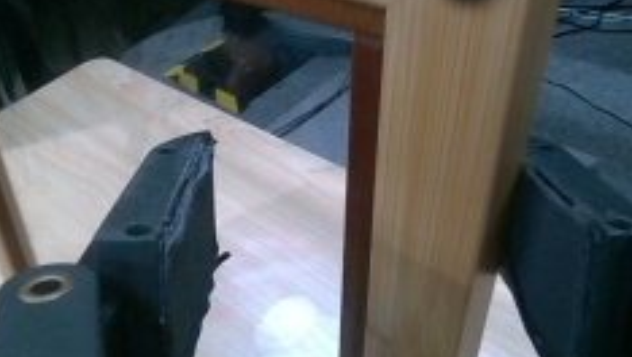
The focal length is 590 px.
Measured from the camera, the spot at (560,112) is 1468mm away.
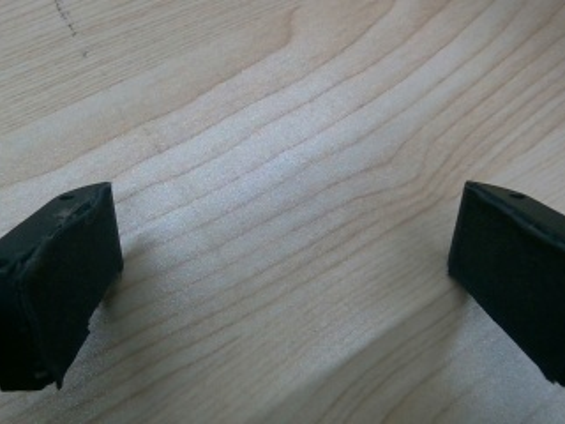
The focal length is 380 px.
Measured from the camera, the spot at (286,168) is 109mm away.
